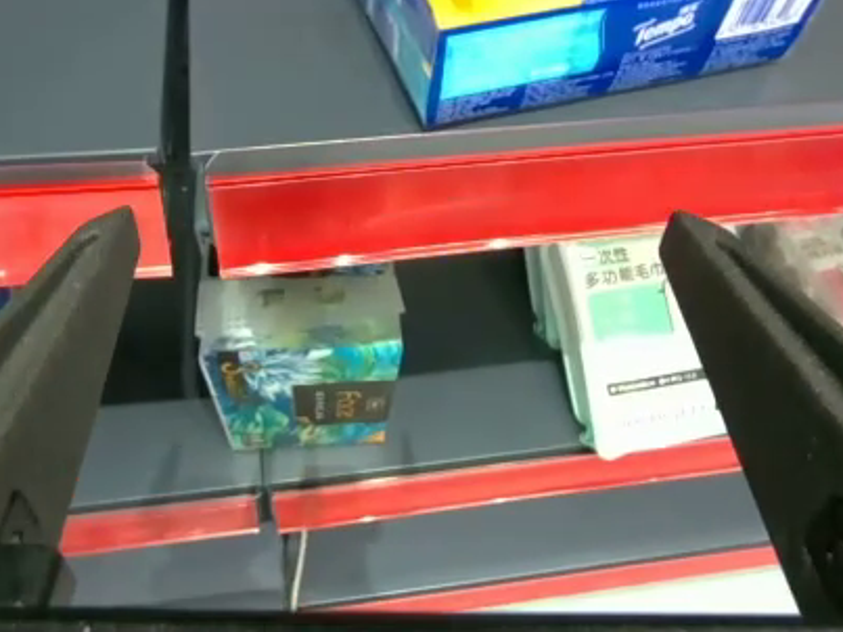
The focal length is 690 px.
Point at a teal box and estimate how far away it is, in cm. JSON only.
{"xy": [298, 331], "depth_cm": 43.9}
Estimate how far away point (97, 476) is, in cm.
60.3
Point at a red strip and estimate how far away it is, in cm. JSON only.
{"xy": [438, 206], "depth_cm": 25.4}
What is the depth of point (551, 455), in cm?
63.7
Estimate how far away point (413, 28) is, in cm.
23.2
